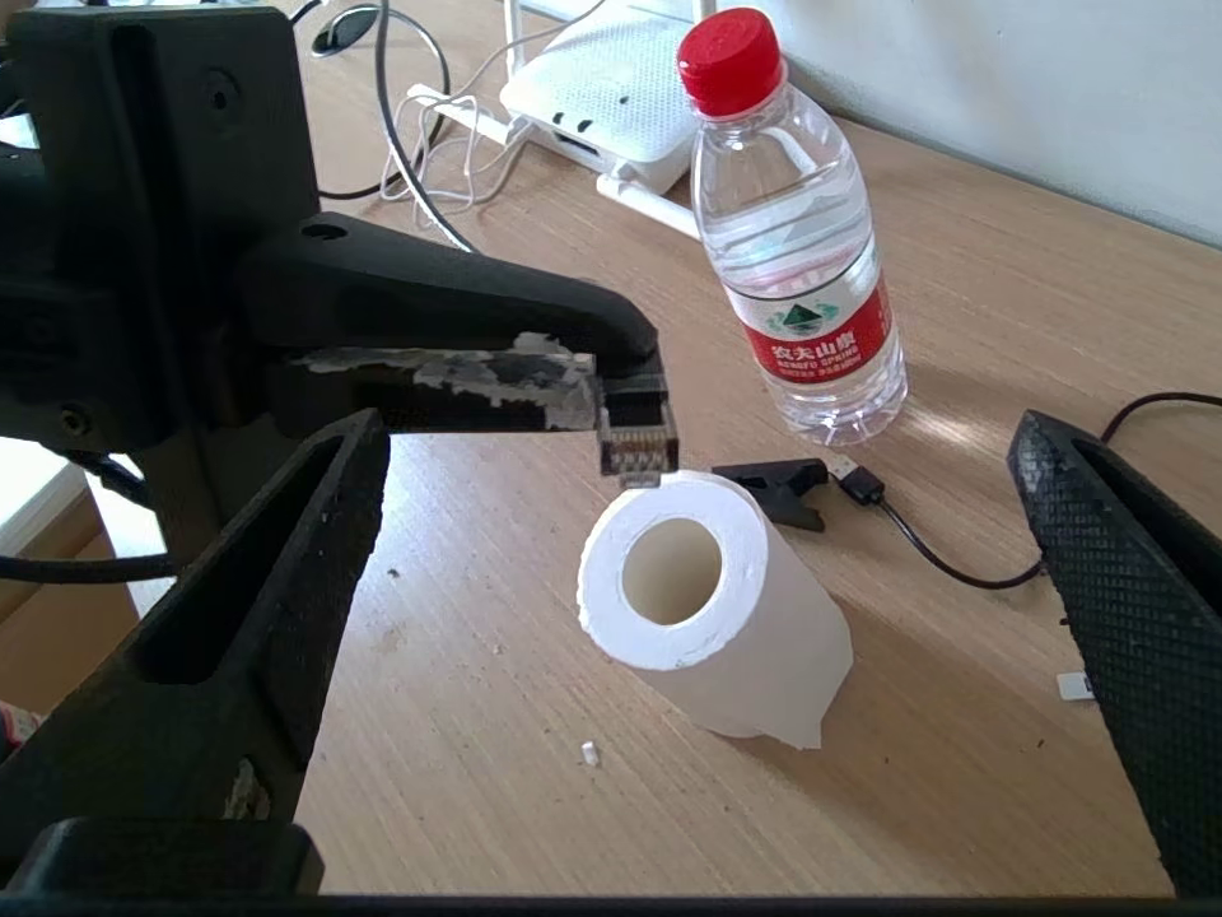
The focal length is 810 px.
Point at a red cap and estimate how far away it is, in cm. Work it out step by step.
Pixel: (732, 65)
Endpoints: (682, 79), (777, 45)
Size in the image = sqrt((777 - 682)^2 + (79 - 45)^2) = 101 px
Actual size ≈ 3.4 cm
Depth = focal length * actual size / size in the image = 810 * 3.4 / 101 = 27.3 cm
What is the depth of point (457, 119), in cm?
69.8
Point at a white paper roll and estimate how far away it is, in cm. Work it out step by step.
Pixel: (698, 600)
Endpoints: (662, 693), (782, 537)
Size in the image = sqrt((782 - 662)^2 + (693 - 537)^2) = 197 px
Actual size ≈ 7.2 cm
Depth = focal length * actual size / size in the image = 810 * 7.2 / 197 = 29.6 cm
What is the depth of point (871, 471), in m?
0.396
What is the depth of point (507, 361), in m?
0.145
